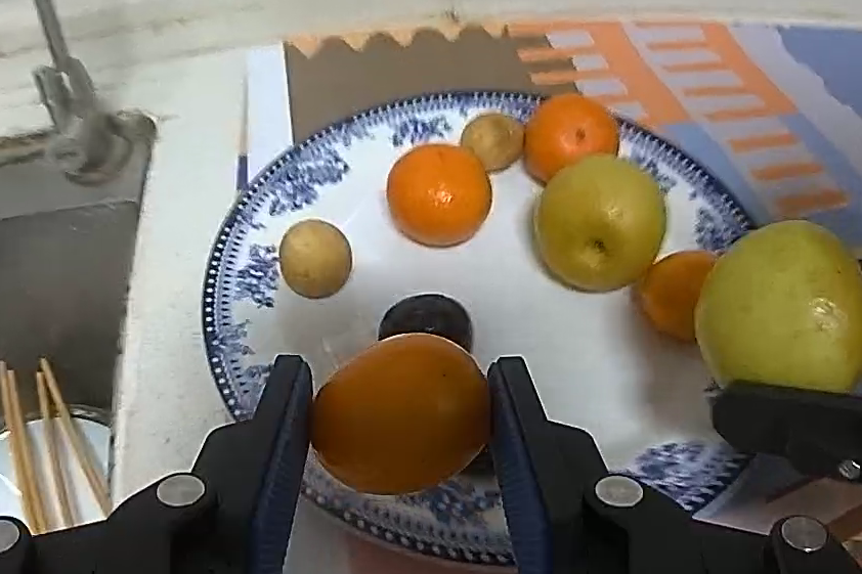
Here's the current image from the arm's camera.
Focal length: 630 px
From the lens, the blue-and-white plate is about 9 inches away.
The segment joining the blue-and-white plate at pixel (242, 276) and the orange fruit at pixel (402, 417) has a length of 5 inches.
